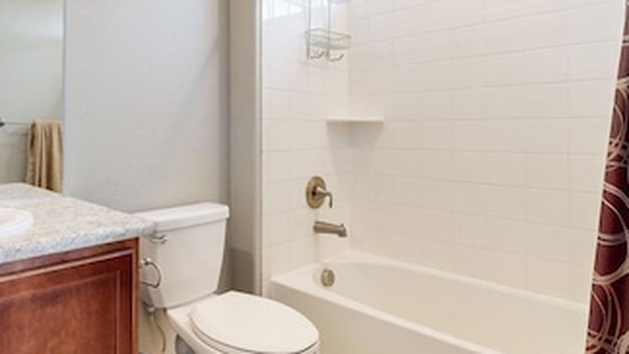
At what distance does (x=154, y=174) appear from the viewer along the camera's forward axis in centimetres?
180

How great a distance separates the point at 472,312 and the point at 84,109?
196cm

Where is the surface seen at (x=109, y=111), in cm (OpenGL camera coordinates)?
(-82, 26, -160)

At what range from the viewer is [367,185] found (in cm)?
264

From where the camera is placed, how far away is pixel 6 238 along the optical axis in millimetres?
914

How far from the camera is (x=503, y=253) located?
7.54ft

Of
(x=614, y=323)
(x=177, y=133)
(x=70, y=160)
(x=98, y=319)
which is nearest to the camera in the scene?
(x=98, y=319)

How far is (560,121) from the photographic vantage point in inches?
83.0

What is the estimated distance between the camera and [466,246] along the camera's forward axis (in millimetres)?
2385

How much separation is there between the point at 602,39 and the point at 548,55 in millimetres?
189

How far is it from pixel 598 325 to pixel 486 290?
105 cm

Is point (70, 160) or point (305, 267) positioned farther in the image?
point (305, 267)

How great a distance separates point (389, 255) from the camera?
8.55 ft

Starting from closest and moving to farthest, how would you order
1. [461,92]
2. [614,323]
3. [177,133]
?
[614,323] < [177,133] < [461,92]

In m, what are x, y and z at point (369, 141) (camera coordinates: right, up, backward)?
(0.28, 0.23, -2.61)

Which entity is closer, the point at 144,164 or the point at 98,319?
the point at 98,319

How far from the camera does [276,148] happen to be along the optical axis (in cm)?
214

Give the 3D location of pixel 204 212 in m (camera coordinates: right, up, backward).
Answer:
(-0.46, -0.14, -1.76)

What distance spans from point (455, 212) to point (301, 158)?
31.6 inches

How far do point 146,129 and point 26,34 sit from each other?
0.59 metres

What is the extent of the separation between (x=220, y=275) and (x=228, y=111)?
773mm

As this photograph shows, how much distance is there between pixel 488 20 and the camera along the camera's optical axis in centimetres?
222

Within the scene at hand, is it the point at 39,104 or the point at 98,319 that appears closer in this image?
the point at 98,319
